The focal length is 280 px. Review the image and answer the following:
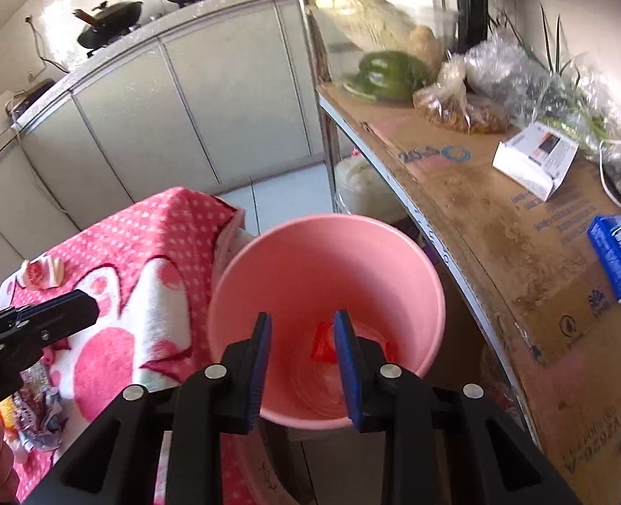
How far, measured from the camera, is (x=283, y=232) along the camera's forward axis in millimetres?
315

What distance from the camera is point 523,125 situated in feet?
0.852

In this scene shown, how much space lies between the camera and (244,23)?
0.650 metres

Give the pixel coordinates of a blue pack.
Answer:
(620, 256)

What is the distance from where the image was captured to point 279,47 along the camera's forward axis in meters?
0.743

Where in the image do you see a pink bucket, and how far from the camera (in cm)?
(328, 252), 34.2 cm

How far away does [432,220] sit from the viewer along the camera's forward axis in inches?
8.43

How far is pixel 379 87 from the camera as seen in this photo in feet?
1.104

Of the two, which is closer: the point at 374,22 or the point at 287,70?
the point at 374,22

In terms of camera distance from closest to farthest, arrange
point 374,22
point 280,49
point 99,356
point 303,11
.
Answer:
point 99,356, point 374,22, point 303,11, point 280,49

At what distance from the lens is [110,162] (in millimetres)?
860

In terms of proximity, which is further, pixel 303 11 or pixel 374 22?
pixel 303 11

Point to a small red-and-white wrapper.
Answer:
(41, 272)

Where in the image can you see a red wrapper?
(324, 347)

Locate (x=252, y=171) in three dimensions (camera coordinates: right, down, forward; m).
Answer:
(-0.239, -0.334, 1.101)

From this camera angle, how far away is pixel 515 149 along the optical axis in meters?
0.190

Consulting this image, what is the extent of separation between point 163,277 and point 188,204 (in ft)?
0.423

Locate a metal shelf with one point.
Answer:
[505,238]

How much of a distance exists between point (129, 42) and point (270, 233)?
34.85 inches

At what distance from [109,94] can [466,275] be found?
1115 mm

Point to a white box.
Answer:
[532,159]

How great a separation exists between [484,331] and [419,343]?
0.097 metres

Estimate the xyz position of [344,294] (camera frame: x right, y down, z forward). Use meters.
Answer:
(0.050, 0.061, 0.401)
